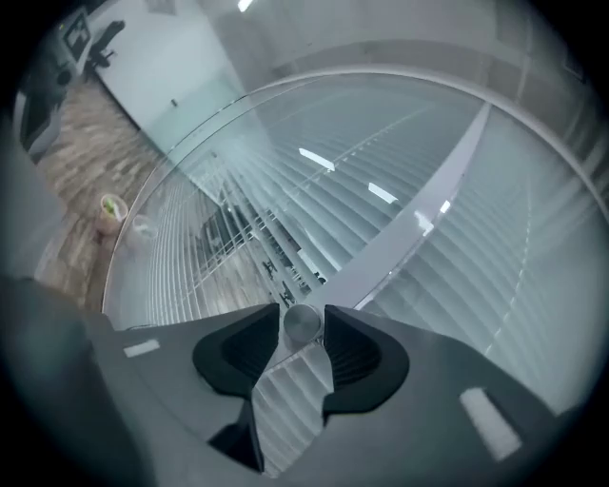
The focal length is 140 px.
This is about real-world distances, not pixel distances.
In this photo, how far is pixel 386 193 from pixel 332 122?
0.898ft

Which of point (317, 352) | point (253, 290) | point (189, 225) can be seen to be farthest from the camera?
point (189, 225)

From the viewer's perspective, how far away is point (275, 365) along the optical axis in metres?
0.100

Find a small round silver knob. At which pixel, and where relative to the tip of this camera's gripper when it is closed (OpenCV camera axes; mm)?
(302, 321), offset (5, 5, -11)

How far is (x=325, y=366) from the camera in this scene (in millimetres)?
97

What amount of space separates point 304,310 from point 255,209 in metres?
0.196

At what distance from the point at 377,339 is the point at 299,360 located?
8.9cm

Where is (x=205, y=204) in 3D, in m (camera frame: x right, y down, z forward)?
(-0.249, -0.089, 0.308)

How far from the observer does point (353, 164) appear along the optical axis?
0.209 meters

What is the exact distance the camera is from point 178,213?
1.141ft

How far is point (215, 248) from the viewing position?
23.3cm

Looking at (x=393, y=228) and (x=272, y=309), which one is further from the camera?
(x=393, y=228)

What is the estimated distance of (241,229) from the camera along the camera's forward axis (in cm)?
22.9

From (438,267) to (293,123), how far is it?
481mm

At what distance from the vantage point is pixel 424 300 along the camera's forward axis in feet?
0.311

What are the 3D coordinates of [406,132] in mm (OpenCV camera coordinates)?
(196, -209, 203)

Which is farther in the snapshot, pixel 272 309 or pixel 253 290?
pixel 253 290

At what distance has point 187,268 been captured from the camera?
0.237 m
